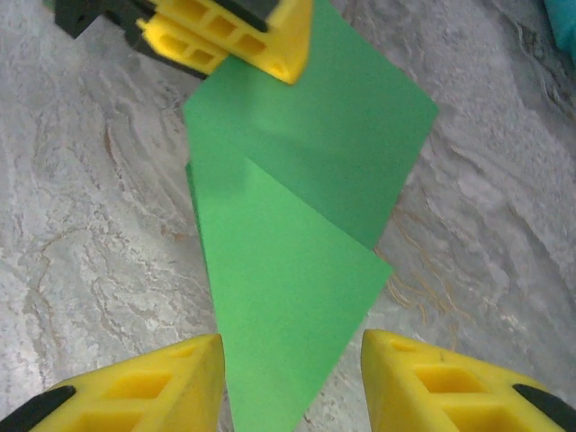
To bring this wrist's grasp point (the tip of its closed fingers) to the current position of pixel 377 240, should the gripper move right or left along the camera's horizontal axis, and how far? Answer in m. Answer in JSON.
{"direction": "right", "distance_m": 0.039}

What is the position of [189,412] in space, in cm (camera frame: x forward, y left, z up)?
(6.6, 1.9, -3.7)

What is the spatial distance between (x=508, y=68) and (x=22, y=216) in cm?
27.3

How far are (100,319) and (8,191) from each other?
7.9 centimetres

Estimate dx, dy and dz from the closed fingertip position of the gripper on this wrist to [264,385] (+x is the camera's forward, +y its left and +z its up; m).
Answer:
(0.028, 0.010, -0.023)

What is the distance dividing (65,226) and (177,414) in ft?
0.43

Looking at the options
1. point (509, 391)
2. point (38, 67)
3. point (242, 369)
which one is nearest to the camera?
point (509, 391)

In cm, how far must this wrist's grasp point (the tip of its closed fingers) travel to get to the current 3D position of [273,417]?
4.4

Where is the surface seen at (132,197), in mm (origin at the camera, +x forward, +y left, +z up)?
(166, 74, 9)

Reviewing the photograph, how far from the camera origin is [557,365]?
145 mm

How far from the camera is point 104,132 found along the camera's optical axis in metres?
0.18

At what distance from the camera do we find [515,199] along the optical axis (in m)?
0.17

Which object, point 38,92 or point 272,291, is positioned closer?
point 272,291

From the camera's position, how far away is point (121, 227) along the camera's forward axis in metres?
0.16

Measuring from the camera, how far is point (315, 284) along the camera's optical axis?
0.421ft

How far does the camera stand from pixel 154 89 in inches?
7.50

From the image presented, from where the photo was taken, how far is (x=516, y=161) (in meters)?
0.18

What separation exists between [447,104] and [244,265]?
149 millimetres

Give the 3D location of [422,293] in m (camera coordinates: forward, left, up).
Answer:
(0.154, -0.059, -0.034)

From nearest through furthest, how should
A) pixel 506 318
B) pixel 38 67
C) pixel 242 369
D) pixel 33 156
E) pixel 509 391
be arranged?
1. pixel 509 391
2. pixel 242 369
3. pixel 506 318
4. pixel 33 156
5. pixel 38 67

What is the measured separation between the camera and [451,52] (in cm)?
21.1

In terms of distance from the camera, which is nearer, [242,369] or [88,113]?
[242,369]

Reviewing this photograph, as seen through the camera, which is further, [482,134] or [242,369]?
[482,134]

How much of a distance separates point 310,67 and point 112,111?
10.7cm

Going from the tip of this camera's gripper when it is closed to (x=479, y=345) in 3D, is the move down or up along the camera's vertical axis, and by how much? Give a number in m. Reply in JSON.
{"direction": "down", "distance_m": 0.019}

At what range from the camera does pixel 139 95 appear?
0.618ft
